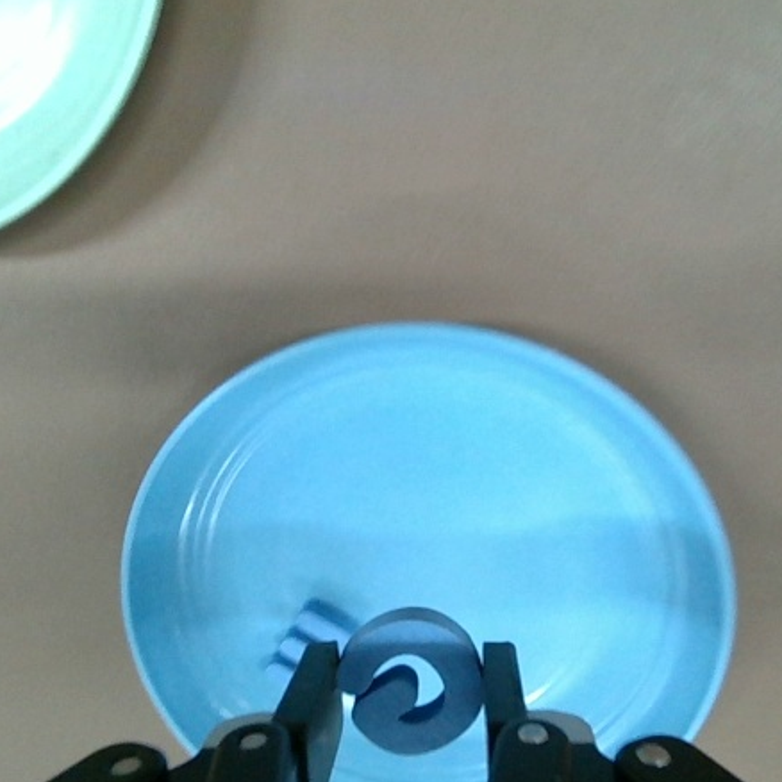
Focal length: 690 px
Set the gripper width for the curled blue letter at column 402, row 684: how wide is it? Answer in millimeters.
31 millimeters
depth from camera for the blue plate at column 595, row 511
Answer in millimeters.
229 millimeters
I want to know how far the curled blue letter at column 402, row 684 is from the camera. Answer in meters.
0.146 meters
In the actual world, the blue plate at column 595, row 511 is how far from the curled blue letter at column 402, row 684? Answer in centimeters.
10.4 centimeters
